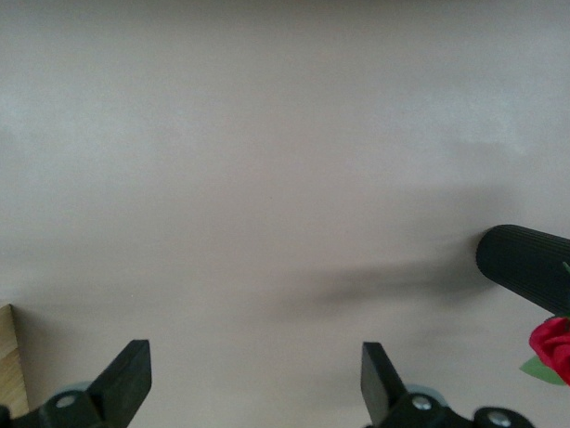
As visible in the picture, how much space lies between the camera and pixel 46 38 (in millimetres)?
515

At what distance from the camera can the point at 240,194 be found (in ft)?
1.819

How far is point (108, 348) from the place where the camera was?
23.03 inches

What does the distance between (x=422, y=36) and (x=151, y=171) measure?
0.451 m

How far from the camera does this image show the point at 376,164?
554mm

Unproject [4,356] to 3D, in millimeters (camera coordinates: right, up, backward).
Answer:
(-442, -225, -556)

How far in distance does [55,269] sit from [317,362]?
17.71 inches

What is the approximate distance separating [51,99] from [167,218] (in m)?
0.242

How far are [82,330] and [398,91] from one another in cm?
62.7

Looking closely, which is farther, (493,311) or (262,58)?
(493,311)

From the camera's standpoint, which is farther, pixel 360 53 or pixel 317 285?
pixel 317 285

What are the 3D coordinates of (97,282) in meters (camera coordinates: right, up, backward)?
(-0.299, -0.110, -0.568)

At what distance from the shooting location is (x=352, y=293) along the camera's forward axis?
58.2cm

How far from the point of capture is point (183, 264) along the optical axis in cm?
56.8

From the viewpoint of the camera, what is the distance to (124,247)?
561 millimetres

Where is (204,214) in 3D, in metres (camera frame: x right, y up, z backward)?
(-0.125, 0.000, -0.557)

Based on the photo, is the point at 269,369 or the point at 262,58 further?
the point at 269,369

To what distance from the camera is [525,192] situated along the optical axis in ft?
1.857

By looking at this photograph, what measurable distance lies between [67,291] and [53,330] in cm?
7.3

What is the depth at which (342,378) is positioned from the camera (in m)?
0.603

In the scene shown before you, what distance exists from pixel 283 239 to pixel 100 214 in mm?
287
